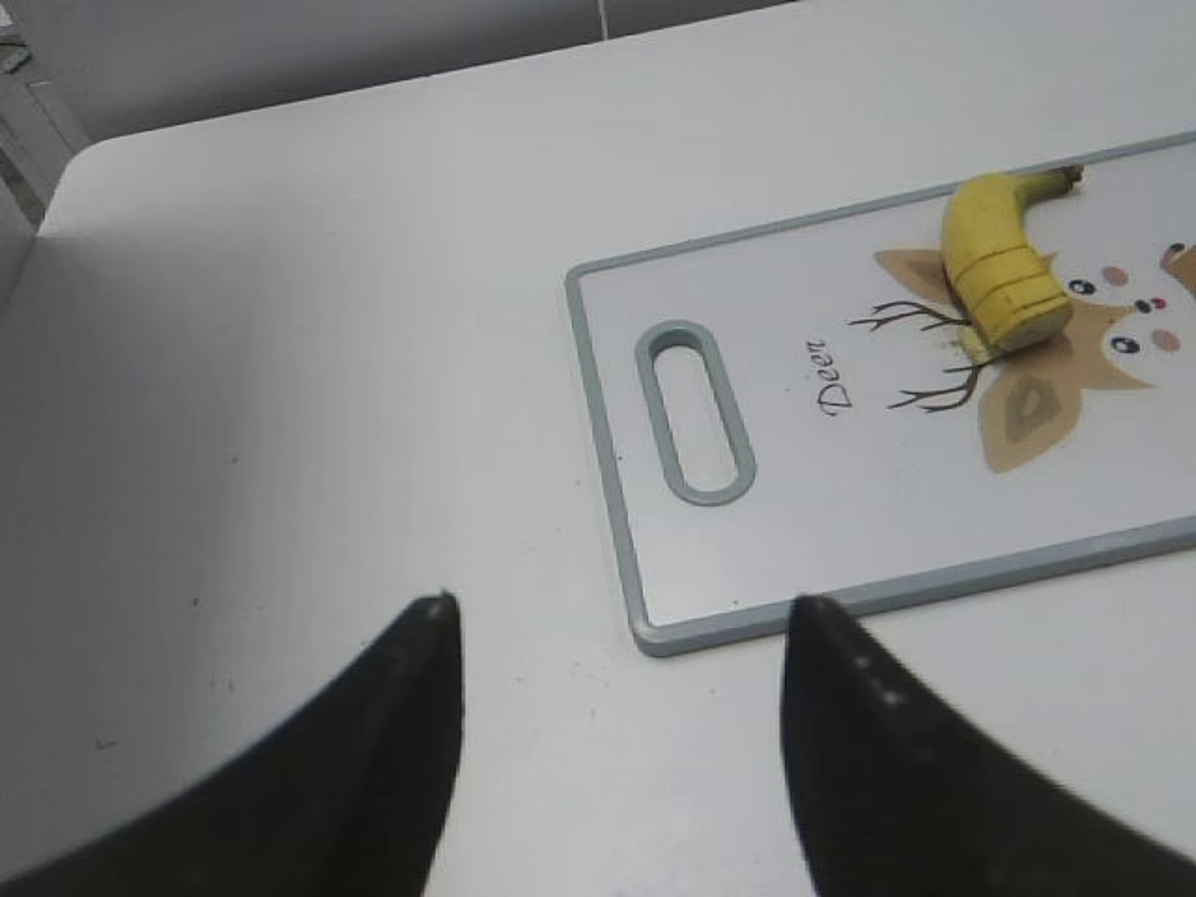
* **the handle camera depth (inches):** 17.6
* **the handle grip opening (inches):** 1.5
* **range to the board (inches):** 14.9
